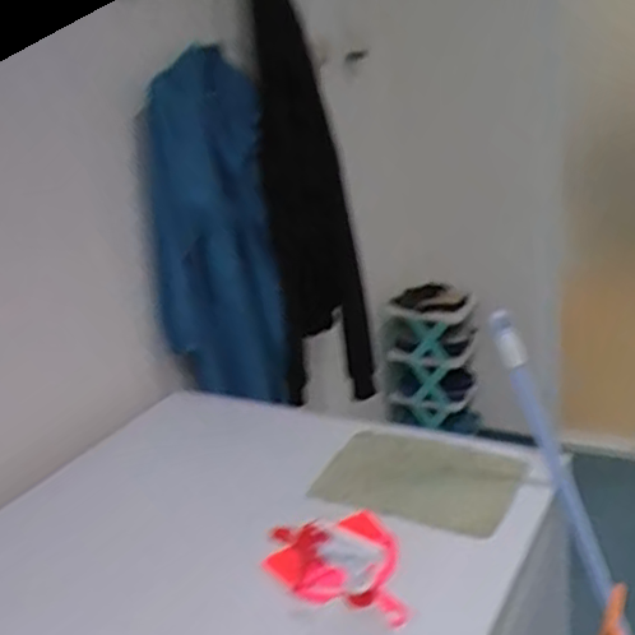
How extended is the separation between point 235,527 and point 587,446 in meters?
1.499

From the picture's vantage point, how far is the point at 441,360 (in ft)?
7.792

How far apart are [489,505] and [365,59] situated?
144.3 centimetres

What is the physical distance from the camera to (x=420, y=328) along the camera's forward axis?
233.8cm

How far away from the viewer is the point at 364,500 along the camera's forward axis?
1081mm

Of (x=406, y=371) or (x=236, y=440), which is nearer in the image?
(x=236, y=440)

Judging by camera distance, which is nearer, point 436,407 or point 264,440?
point 264,440

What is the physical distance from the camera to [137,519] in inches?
50.94

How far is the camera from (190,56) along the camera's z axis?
64.49 inches

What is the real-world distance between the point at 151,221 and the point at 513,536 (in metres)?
0.862

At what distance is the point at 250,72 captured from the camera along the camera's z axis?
1.713m

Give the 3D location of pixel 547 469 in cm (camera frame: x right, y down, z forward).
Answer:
(33.6, 22.3, 105.8)

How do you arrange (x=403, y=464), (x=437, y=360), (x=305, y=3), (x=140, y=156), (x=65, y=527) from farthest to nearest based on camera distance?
(x=437, y=360) > (x=305, y=3) > (x=140, y=156) > (x=65, y=527) > (x=403, y=464)

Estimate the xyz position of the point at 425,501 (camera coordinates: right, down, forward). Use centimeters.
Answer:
(15.8, 27.0, 106.8)

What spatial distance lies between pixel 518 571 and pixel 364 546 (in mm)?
330

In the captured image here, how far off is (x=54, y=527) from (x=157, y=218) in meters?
0.583

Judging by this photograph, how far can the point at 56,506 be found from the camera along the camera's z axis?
1232 millimetres

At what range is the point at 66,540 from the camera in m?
1.243

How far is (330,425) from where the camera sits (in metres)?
1.486

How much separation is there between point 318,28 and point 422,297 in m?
0.915

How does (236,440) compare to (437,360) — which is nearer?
(236,440)

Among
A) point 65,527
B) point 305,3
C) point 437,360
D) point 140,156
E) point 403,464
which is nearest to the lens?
point 403,464

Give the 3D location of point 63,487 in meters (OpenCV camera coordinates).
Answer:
(-0.420, 0.282, 1.238)
